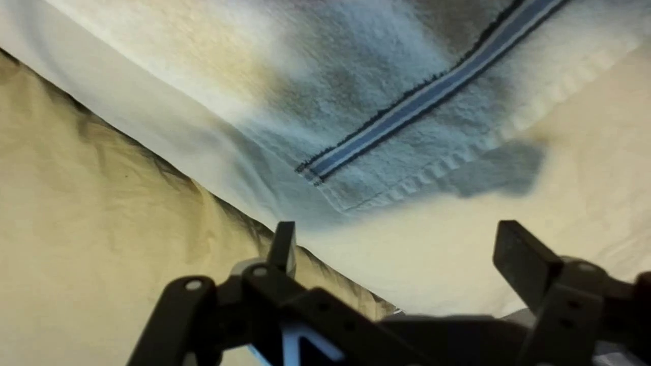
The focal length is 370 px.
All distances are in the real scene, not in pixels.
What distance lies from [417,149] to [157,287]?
23.5 centimetres

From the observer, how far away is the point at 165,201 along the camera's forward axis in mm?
289

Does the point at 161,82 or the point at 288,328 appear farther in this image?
the point at 161,82

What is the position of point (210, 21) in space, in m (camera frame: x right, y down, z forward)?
(-0.048, -0.067, 0.153)

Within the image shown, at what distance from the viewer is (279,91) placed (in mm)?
173

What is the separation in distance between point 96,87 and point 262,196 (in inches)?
4.47

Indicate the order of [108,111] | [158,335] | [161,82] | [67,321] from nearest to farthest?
[158,335], [161,82], [108,111], [67,321]

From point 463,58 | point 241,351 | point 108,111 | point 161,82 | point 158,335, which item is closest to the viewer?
point 158,335

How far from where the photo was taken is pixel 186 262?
0.306m

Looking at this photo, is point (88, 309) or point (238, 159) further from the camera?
point (88, 309)

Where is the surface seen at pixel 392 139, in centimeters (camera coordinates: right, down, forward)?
(3.3, -2.3, 18.8)

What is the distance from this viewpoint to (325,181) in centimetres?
21.8

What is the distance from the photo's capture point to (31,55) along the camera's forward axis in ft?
0.679

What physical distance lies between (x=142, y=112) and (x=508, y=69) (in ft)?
0.621

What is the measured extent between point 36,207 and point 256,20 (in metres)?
0.211

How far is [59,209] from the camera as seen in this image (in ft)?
0.842

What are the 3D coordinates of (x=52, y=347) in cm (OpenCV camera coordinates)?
(-21.2, 12.6, 28.9)

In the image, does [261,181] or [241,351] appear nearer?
[261,181]

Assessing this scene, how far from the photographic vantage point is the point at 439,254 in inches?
10.20

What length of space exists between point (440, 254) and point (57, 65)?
259 mm

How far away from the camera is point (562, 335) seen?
0.261ft

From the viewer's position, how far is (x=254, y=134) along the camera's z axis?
19.9cm

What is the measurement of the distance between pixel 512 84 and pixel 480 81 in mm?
15
